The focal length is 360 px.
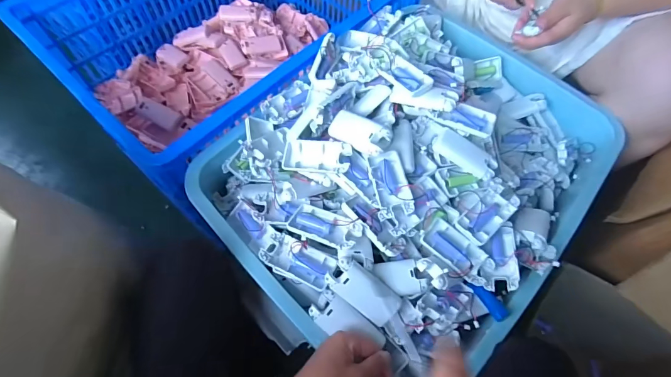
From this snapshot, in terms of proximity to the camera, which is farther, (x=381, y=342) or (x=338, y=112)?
(x=338, y=112)

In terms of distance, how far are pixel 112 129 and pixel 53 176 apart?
64.1 centimetres

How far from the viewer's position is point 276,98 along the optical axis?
0.566 meters

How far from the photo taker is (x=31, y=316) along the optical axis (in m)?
0.309

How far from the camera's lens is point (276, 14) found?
3.361 ft

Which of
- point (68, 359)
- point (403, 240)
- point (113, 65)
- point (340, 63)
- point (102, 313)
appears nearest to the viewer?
point (68, 359)

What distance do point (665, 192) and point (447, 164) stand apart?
29.9 cm

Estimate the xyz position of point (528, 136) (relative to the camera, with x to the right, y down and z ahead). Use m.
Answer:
(0.350, -0.094, 0.654)

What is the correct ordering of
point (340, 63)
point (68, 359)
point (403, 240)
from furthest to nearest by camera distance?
1. point (340, 63)
2. point (403, 240)
3. point (68, 359)

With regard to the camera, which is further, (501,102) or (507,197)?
(501,102)

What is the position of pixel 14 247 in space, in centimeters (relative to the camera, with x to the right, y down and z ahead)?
(-27.0, 4.9, 30.4)

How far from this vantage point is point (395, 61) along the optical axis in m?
0.544

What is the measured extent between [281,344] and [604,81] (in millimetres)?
694

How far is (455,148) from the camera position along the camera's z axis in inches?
20.34

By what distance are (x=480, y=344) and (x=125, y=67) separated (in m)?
0.925

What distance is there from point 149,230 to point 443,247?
0.704 meters

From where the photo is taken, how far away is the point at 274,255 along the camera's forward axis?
460 mm

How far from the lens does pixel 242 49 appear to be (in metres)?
0.859

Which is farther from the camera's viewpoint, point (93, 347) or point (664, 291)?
point (664, 291)

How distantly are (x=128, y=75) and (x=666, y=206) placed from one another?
3.404ft

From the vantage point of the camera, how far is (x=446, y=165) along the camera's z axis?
20.17 inches

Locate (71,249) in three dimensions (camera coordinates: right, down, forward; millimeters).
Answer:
(-273, 63, 374)

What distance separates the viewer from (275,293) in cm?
45.7
